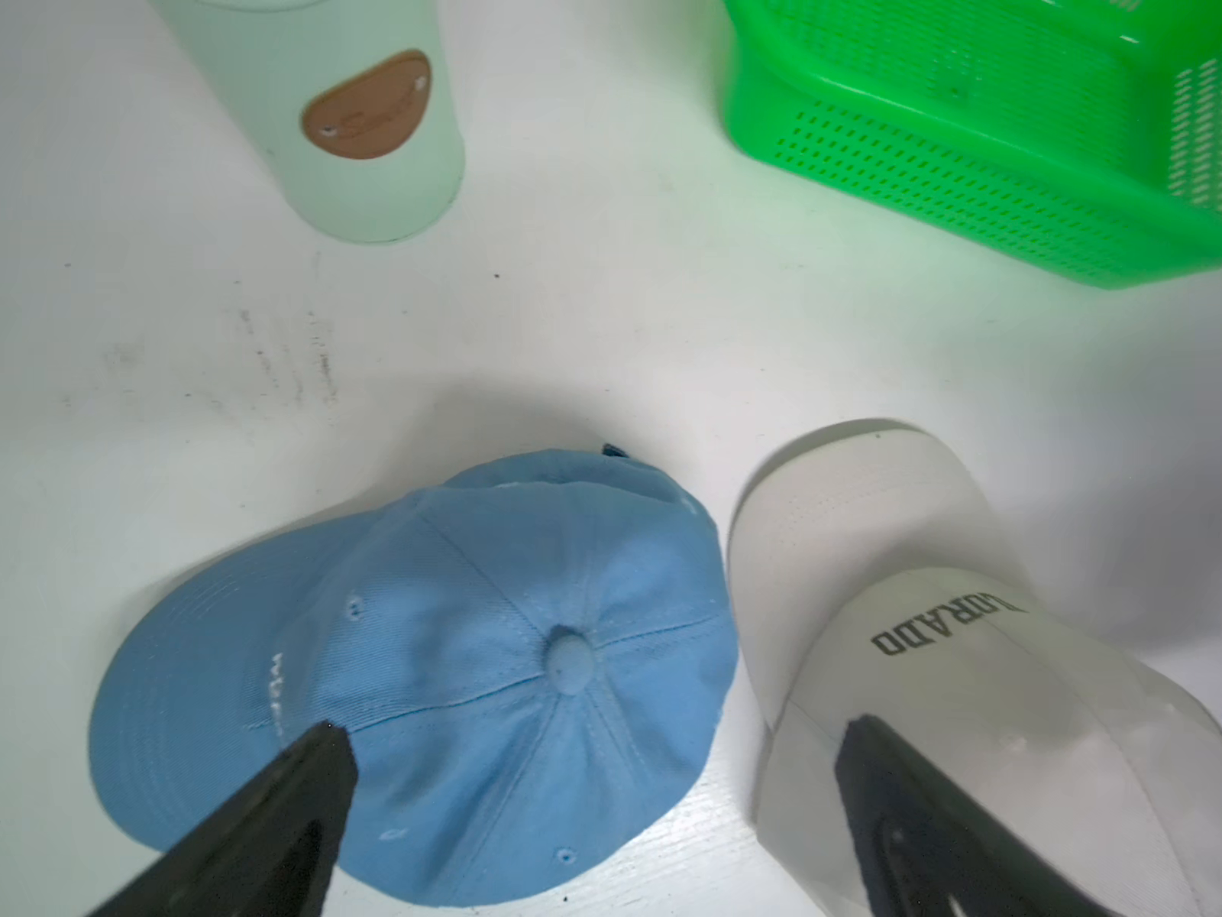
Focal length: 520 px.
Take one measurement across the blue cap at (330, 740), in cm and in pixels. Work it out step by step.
Real size ≈ 26.8 cm
Edge pixels: (111, 816), (728, 603)
Apparent size = √((728 - 111)² + (816 - 603)²) = 653 px
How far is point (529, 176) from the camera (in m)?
0.311
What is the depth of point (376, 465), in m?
0.276
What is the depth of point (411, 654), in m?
0.164
